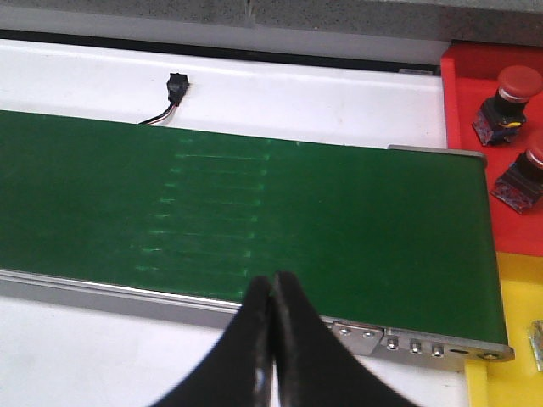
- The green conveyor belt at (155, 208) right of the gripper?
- nope
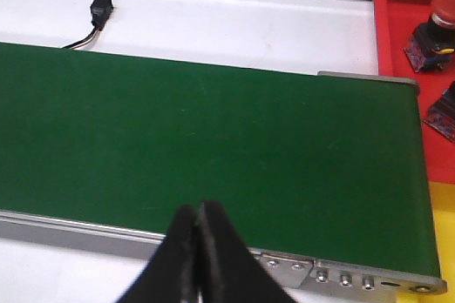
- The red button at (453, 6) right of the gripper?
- yep
